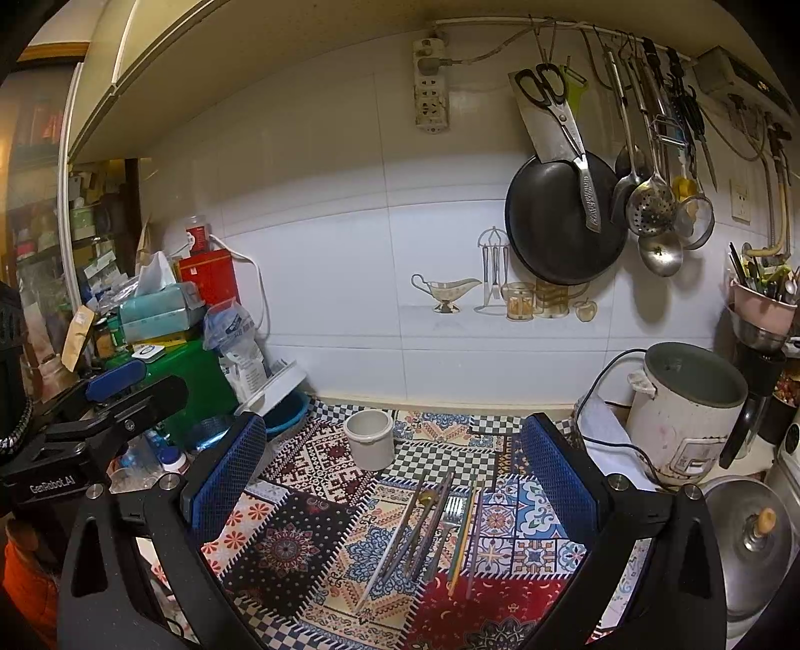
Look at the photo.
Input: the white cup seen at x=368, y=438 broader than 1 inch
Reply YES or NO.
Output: YES
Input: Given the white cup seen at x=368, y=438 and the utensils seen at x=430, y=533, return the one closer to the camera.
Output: the utensils
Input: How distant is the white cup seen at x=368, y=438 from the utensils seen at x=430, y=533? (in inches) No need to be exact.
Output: 8 inches
